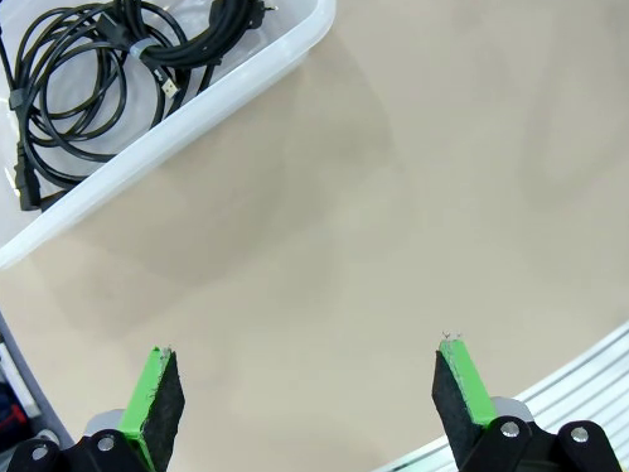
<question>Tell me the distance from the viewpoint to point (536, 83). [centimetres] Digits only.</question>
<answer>36.2</answer>
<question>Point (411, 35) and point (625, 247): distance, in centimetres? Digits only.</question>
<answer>28.3</answer>
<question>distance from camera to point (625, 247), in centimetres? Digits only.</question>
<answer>36.9</answer>
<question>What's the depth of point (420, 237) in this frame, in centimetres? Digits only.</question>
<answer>37.3</answer>
